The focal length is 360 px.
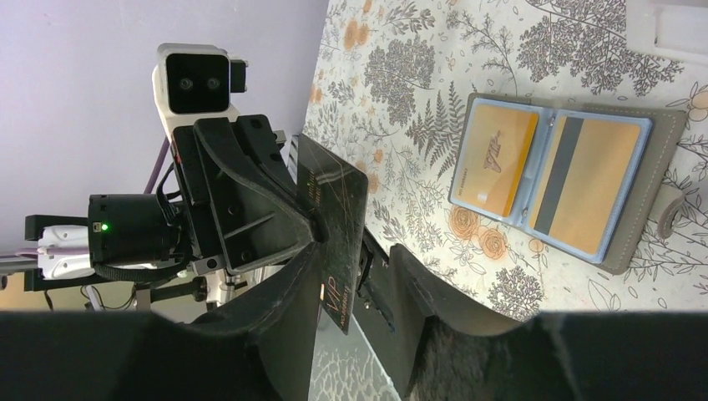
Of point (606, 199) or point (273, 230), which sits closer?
point (273, 230)

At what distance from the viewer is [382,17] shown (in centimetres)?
48.0

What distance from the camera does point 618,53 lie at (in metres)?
0.234

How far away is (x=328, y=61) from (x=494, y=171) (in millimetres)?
431

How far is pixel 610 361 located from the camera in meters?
0.031

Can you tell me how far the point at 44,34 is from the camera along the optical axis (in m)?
0.525

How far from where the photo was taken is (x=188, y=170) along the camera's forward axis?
22.5cm

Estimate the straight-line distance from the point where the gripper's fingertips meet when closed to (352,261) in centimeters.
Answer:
0.9

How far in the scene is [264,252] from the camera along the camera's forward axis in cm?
21.2

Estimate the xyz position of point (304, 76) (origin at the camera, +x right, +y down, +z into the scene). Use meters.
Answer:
(-0.105, -0.255, 0.716)

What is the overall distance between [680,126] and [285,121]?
654 millimetres

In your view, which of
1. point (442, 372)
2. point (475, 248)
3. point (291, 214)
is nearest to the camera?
point (442, 372)

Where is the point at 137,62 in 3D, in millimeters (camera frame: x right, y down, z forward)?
(-363, -235, 590)

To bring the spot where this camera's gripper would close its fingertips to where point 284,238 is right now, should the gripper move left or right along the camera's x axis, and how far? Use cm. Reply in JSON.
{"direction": "left", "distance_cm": 3.8}

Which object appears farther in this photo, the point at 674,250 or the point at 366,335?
the point at 366,335

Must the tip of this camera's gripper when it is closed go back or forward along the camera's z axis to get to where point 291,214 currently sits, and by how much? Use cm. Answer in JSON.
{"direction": "forward", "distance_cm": 2.9}

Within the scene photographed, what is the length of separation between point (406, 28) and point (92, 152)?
576 mm

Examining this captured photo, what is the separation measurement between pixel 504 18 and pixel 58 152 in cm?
70.8

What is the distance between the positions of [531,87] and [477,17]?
97mm

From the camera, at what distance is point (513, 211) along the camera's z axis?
293 millimetres

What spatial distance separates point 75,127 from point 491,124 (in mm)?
663

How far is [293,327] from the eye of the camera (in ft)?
0.275

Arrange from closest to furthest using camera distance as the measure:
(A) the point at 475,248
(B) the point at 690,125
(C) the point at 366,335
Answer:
1. (B) the point at 690,125
2. (A) the point at 475,248
3. (C) the point at 366,335

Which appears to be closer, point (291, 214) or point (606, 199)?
point (291, 214)

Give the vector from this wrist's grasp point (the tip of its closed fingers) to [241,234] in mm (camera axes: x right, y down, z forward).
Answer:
(-69, 0, 70)

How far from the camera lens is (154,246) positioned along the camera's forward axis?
10.75 inches

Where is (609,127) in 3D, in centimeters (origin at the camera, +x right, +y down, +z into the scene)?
(16.0, -4.9, 22.7)
